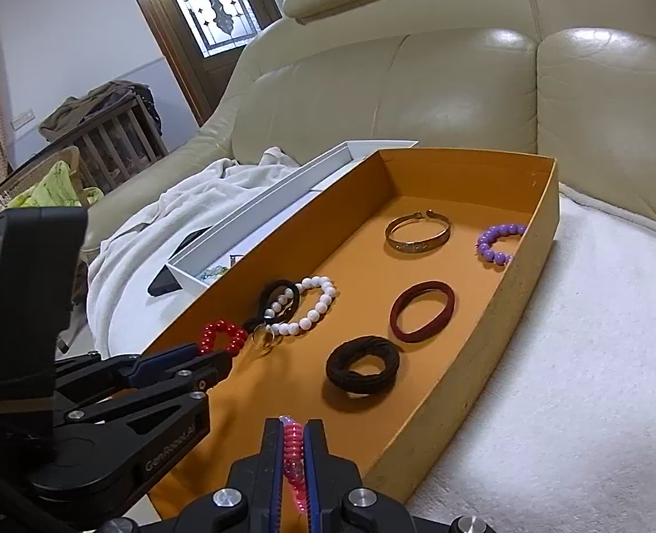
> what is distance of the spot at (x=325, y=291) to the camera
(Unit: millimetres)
Roughly 294 mm.
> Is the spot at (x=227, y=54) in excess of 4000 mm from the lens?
No.
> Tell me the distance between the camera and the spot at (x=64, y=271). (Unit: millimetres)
Roughly 84 mm.
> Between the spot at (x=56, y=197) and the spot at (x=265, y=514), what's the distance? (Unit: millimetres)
Roughly 1841 mm.
